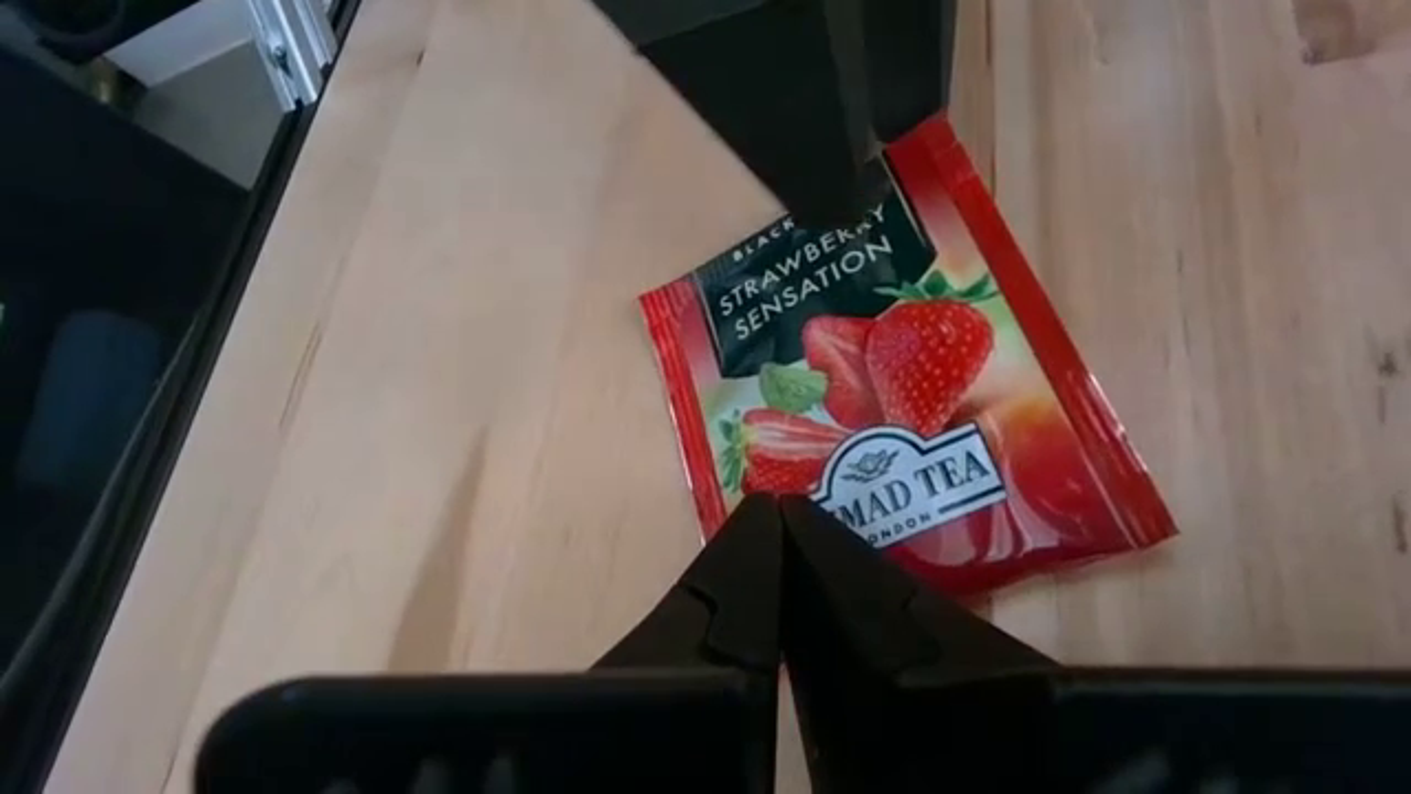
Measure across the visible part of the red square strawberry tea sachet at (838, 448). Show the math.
Real span ≈ 5.8 cm
Edges: (705, 524), (1059, 322)
Apparent span = √((1059 - 705)² + (524 - 322)²) = 408 px
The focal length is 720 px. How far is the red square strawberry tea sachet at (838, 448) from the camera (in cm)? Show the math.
Depth = focal length × real span / apparent span = 720 × 5.8 / 408 = 10.2 cm
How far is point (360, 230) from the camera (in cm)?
17.8
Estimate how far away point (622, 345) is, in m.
0.130
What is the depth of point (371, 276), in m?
0.169
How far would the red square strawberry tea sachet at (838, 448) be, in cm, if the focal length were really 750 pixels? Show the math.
Depth = focal length × real span / apparent span = 750 × 5.8 / 408 = 10.7 cm
